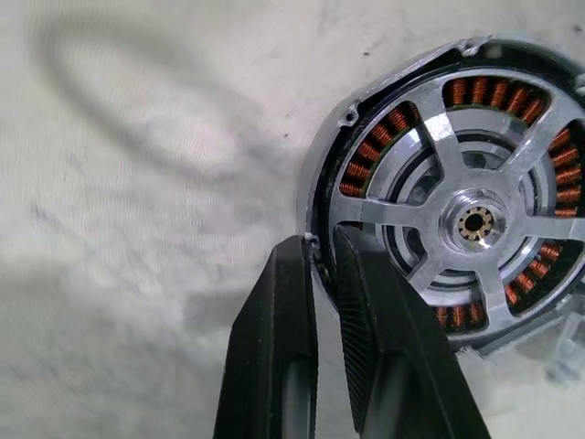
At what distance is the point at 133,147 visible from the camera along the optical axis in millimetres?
111

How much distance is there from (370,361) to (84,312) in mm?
98

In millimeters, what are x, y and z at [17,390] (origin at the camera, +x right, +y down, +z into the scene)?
(-88, 56, 115)

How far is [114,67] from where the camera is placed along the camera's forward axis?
4.15 inches

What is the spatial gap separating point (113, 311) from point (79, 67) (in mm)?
76

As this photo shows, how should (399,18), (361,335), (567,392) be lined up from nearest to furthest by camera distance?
(361,335)
(399,18)
(567,392)

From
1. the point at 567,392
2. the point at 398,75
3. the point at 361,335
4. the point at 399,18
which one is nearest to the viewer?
the point at 361,335

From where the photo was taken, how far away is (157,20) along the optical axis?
0.348ft

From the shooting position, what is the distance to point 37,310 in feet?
0.370

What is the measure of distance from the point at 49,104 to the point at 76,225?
36 mm

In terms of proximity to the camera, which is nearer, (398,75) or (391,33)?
(398,75)

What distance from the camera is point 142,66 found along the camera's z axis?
0.352 ft

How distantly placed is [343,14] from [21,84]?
3.96 inches

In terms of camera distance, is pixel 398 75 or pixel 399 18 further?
pixel 399 18

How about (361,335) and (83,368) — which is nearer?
(361,335)

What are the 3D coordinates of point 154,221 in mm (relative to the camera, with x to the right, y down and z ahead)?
(-44, 1, 116)

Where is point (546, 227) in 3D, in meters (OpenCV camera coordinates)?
(0.082, 0.003, 0.114)

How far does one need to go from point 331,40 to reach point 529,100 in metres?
0.065

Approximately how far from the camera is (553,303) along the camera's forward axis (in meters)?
0.126

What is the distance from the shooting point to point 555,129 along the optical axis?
108mm

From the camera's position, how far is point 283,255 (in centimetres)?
8.4

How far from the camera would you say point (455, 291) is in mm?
122
